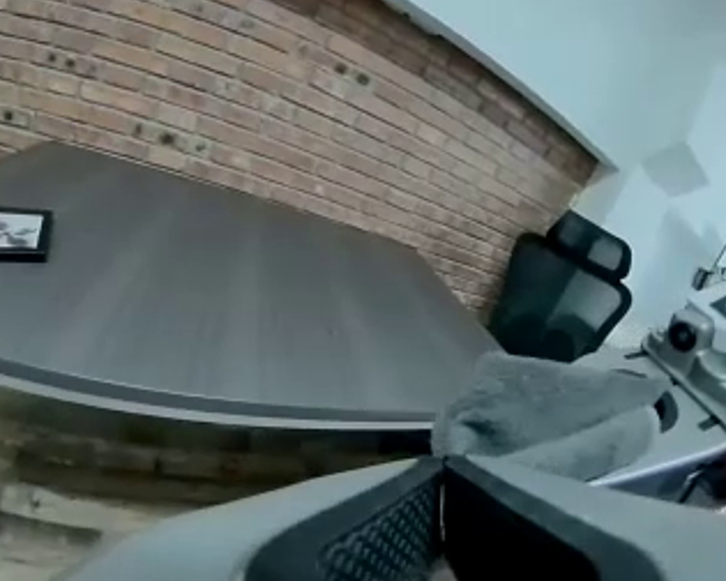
How far is the spot at pixel 634,65 from where the picture was taken? Measure in cm.

93.8

Which is the far one, the spot at pixel 522,204 or the spot at pixel 160,503?

spot at pixel 522,204

The spot at pixel 577,17 is less than 200cm from camera, true?

Yes.

How far away does the spot at pixel 545,307 sit from the point where this was shot? Measure in cm.

120.9

Work out how far the spot at pixel 459,148 is from the camera's viewpoint. Measure in cm.

115.5

Compute the norm of the vector from the spot at pixel 577,17 to the spot at pixel 369,353. Measure in cm.

124.4

For this image, determine the depth of the spot at pixel 369,353. Measure in cm.

60.4

How far is the spot at pixel 545,307 to the spot at pixel 634,65? Measure in cm.

105.0

